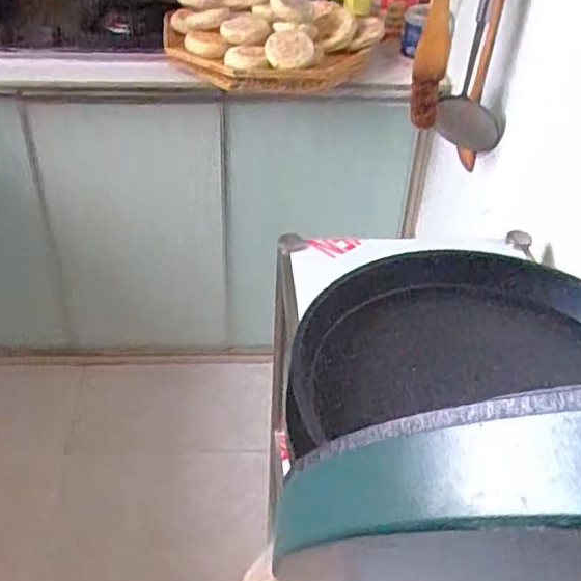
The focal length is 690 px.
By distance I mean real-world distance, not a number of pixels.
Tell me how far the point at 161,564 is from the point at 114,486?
272 mm

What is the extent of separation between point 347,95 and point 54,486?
42.56 inches

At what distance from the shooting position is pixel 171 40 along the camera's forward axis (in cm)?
123.3

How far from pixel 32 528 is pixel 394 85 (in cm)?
119.8

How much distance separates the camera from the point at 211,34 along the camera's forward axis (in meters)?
1.268

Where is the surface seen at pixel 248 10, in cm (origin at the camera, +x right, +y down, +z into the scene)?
(-8.1, -53.6, 131.5)

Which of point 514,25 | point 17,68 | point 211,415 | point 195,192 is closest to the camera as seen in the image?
point 514,25

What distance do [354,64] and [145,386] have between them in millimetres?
981

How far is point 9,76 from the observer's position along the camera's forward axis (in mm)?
1279

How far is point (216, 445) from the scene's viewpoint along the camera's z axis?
1.723 m

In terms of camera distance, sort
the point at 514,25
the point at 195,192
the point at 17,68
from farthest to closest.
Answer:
the point at 195,192 > the point at 17,68 > the point at 514,25

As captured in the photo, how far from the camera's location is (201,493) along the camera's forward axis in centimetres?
150.4

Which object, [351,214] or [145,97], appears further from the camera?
[351,214]

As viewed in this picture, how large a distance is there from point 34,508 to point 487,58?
1303mm

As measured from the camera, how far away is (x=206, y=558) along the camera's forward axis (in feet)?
4.461

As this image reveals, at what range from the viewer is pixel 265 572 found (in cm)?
77.2

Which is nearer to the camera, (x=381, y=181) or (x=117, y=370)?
(x=381, y=181)

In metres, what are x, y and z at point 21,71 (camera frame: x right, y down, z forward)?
(-0.501, -0.409, 1.263)

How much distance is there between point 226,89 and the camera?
124.4cm

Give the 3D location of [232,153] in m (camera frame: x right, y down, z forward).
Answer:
(-0.121, -0.289, 1.445)

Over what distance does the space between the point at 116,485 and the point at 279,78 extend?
0.965m

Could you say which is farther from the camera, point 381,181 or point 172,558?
point 381,181

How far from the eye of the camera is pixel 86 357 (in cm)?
182.0
